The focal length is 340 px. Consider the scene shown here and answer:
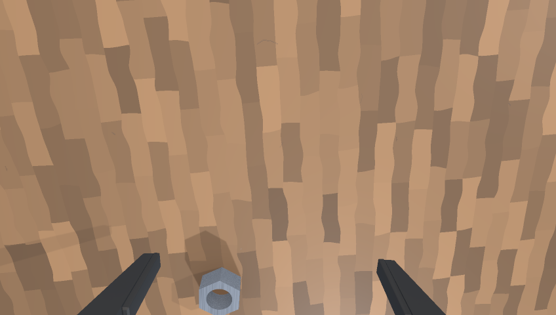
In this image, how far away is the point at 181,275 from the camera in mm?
227

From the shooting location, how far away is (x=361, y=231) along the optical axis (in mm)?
222

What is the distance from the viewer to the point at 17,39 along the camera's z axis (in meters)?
0.174

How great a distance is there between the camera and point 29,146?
0.193 m

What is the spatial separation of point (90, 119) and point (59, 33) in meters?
0.046

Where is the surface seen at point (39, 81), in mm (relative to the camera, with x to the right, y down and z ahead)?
(-127, -41, 181)

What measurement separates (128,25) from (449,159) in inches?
7.75

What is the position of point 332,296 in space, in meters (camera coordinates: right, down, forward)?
(0.038, 0.098, 0.239)

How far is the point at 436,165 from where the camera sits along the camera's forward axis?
20.8 cm

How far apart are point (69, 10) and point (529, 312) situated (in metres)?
0.356

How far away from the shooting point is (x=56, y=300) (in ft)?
0.754

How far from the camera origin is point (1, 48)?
0.573 ft

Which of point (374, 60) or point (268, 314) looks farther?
point (268, 314)

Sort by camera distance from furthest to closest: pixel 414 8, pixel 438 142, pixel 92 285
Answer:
pixel 92 285 > pixel 438 142 > pixel 414 8

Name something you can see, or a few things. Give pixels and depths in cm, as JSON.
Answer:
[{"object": "nut", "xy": [217, 300], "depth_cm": 22.9}]

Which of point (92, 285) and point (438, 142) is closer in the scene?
point (438, 142)

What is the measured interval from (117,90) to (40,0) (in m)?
0.054

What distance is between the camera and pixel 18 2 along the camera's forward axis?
16.8cm
